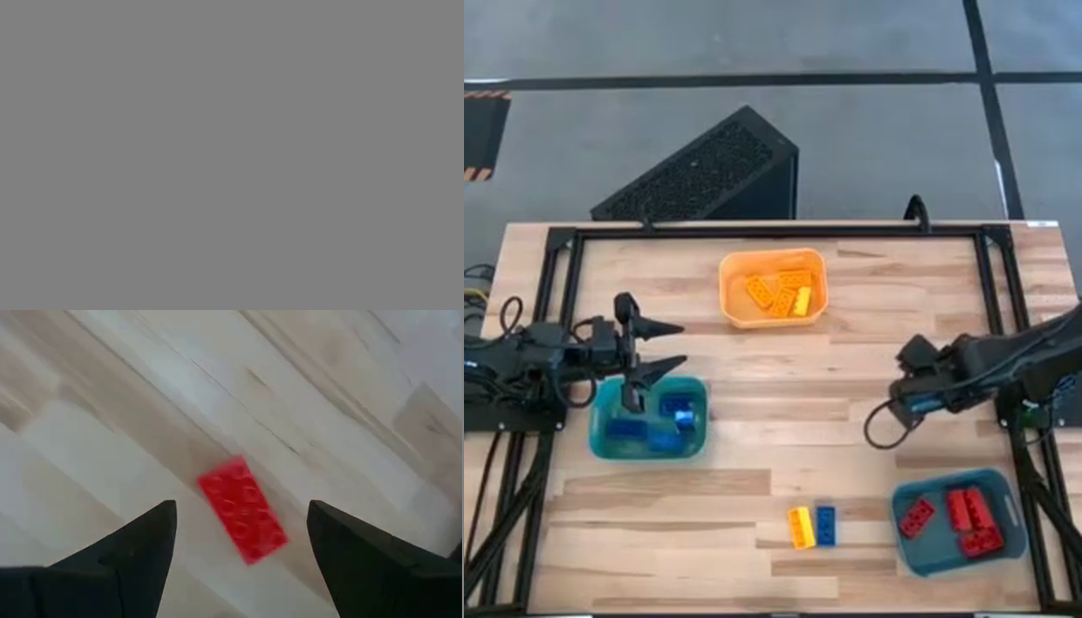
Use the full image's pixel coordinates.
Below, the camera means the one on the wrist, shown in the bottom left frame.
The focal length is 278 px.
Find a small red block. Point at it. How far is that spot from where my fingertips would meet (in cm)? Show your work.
Where the fingertips would meet: at (244, 513), depth ≈ 10.9 cm
Small red block: at (242, 521), depth ≈ 16.9 cm
Ahead = object depth - fingertip depth = 16.9 - 10.9 = 6.0 cm
Right of the fingertips ≈ 0.5 cm
Down from the fingertips ≈ 1.5 cm
Straight-line distance = sqrt(ahead^2 + right^2 + down^2) = sqrt(6.0^2 + 0.5^2 + 1.5^2) = 6.2 cm
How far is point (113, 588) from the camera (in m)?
0.056
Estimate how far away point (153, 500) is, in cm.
18.1
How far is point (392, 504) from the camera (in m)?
0.207
